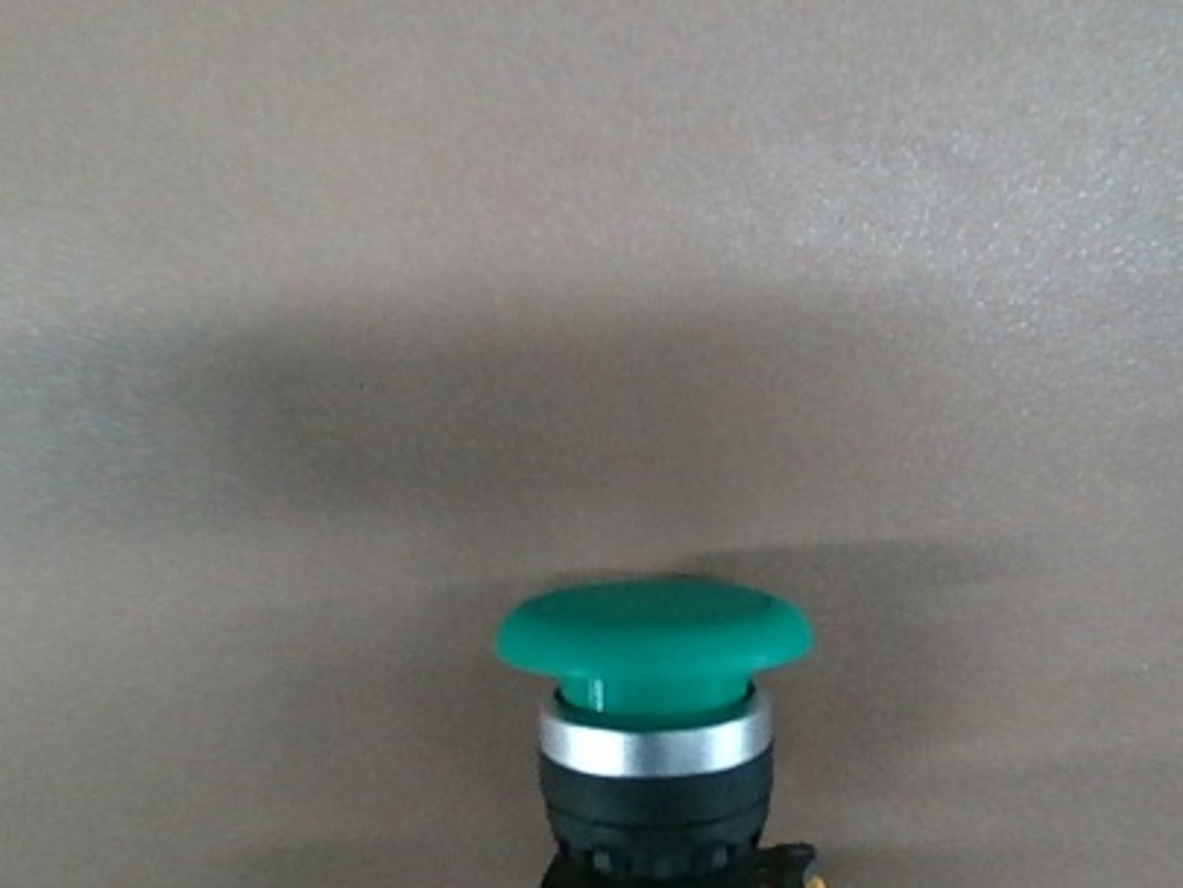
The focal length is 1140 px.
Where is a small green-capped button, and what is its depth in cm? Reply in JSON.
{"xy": [654, 652], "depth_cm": 13.3}
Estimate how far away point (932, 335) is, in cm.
15.8
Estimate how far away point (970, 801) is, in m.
0.173
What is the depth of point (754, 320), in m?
0.158
